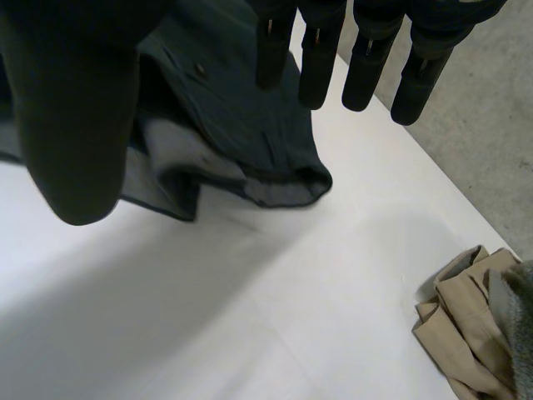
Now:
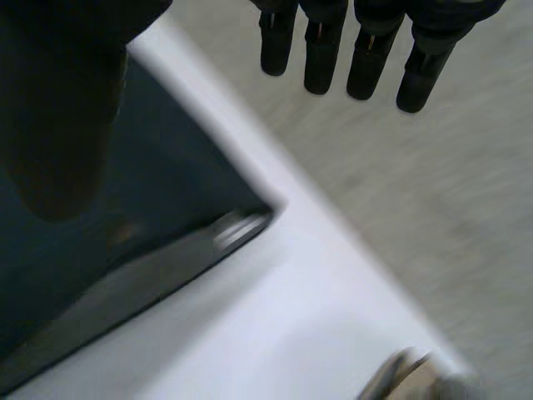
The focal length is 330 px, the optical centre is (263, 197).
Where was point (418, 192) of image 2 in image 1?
[500, 100]
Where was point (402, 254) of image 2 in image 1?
[476, 167]
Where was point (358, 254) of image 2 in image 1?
[429, 167]
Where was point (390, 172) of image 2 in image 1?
[469, 80]
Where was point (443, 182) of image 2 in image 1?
[532, 86]
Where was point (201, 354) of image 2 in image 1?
[297, 218]
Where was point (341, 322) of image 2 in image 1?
[415, 217]
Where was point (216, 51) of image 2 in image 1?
out of view
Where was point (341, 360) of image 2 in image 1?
[416, 247]
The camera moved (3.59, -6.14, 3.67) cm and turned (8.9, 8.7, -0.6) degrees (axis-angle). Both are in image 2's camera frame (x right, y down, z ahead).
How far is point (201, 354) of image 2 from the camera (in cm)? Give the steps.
Match in image 1: (297, 218)
Lens distortion: small
With the camera's turn undone = (297, 218) rotated by (-8.9, -8.7, 0.6) degrees = (246, 270)
Shift in y = 270 − 354 = -84 px
Pixels from centre = 270 − 197 = 73 px
Depth = (focal length × move down − pixels from centre × move ahead) ÷ shift = (330 × (-6.14) − 73 × 3.67) ÷ (-84) = (-2026.2 − 267.91) ÷ (-84) = -2294.11 ÷ (-84) = 27.3 cm
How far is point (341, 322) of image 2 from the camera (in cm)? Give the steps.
Match in image 1: (415, 217)
Lens distortion: small
With the camera's turn undone = (415, 217) rotated by (-8.9, -8.7, 0.6) degrees = (360, 268)
Shift in y = 268 − 322 = -54 px
Pixels from centre = 268 − 197 = 71 px
Depth = (focal length × move down − pixels from centre × move ahead) ÷ shift = (330 × (-6.14) − 71 × 3.67) ÷ (-54) = (-2026.2 − 260.57) ÷ (-54) = -2286.77 ÷ (-54) = 42.3 cm
